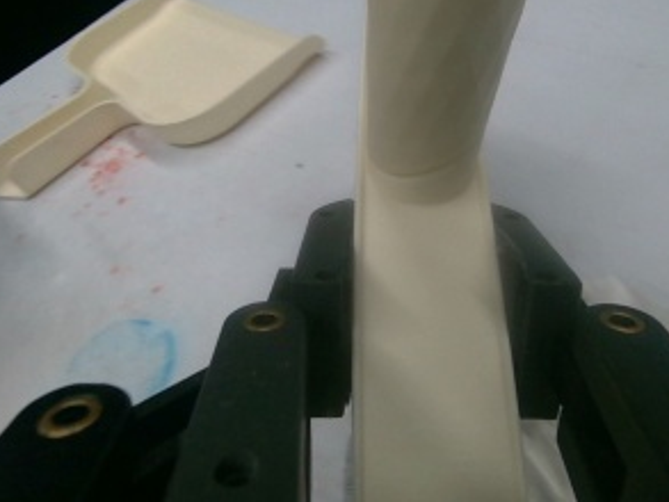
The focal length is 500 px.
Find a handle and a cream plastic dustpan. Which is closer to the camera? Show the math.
Handle: at (23, 165), depth ≈ 26.5 cm
Cream plastic dustpan: at (176, 62), depth ≈ 32.5 cm
Comparison: 26.5 < 32.5
Closer to the camera: handle
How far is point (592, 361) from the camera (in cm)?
6.6
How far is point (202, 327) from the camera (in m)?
0.194
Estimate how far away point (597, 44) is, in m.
0.237
